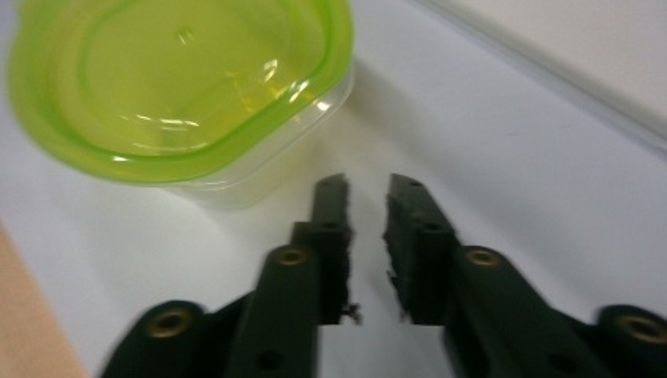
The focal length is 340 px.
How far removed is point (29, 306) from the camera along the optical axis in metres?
0.13

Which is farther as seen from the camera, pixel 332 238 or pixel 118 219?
pixel 118 219

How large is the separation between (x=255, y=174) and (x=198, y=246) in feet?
0.12

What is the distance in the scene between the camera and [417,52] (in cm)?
17.7

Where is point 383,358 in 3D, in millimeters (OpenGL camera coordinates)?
(17, -59, -118)

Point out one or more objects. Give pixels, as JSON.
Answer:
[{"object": "lime-green lid", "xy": [173, 87]}]

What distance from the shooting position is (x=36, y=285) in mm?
134

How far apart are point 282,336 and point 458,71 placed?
6.29 inches

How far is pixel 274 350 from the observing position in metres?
0.05

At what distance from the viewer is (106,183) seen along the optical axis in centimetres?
15.2

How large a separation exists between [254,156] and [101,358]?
95 mm

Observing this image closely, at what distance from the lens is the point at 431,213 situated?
82 millimetres

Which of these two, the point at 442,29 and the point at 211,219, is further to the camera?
the point at 442,29

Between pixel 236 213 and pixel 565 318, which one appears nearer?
pixel 565 318

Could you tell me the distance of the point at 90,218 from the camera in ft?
0.47

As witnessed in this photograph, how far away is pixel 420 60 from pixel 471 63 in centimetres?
2.5

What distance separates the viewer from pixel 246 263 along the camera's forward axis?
0.13 meters

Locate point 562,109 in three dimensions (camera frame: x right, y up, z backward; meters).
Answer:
(0.107, 0.037, -0.159)
